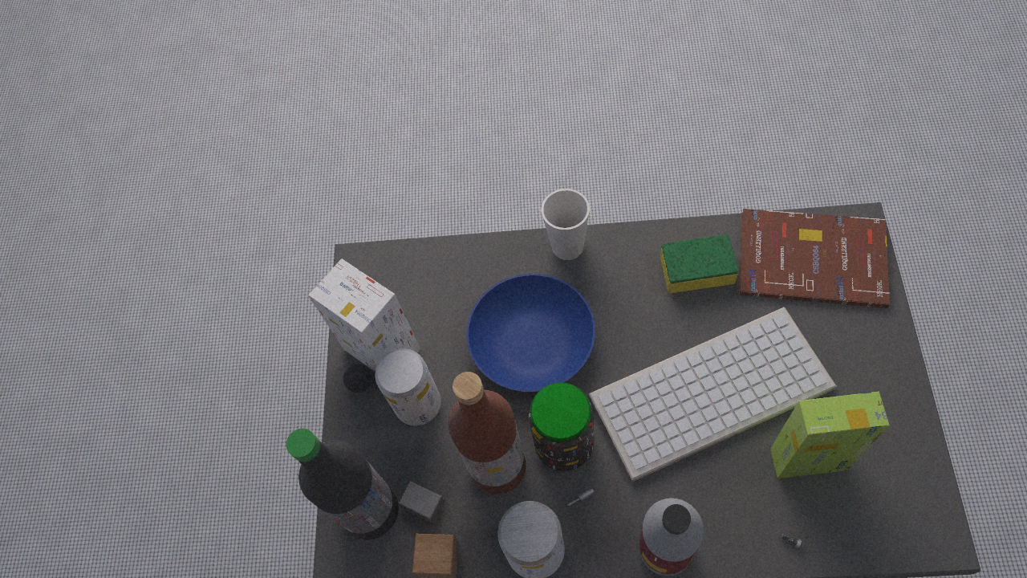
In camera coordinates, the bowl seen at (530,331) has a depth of 124 centimeters.
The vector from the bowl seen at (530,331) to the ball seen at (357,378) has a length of 25 centimeters.
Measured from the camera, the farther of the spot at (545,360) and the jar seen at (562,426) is the spot at (545,360).
